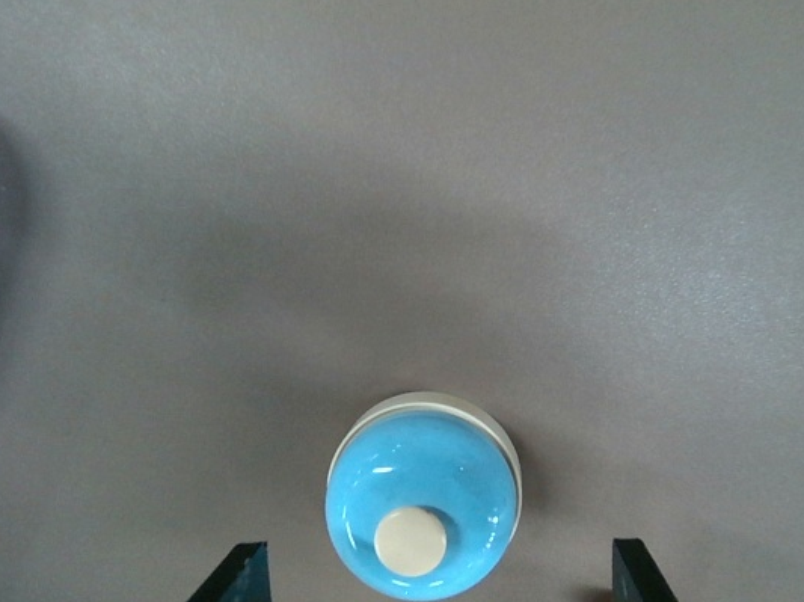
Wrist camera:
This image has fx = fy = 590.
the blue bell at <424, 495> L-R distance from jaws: Left by 0.4 centimetres
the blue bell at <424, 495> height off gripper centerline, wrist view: Up by 1.8 centimetres
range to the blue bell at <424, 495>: 15.8 centimetres
